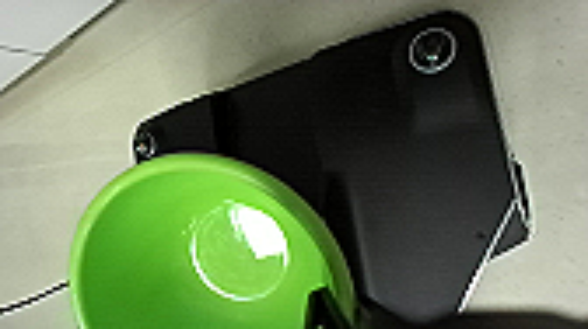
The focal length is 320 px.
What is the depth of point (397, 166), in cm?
41.1
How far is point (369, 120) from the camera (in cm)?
42.5
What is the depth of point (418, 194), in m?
0.400
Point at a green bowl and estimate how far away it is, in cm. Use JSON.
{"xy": [204, 250], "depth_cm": 17.7}
